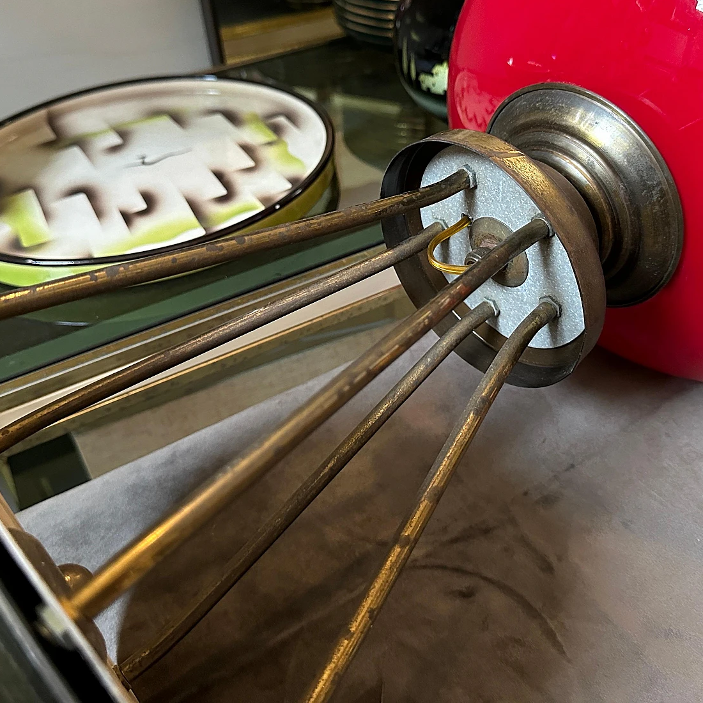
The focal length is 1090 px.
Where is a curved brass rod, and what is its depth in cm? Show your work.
Position in the image: (289, 434)
Endpoints: (73, 615), (544, 222)
Size in pixels = √((544 - 73)² + (615 - 222)²) = 613 px
Actual size ≈ 26.4 cm
Depth = focal length · actual size / size in pixels = 1090 · 26.4 / 613 = 46.9 cm
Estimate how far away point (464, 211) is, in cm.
63.0
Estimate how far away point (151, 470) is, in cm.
69.2
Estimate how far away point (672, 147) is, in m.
0.602
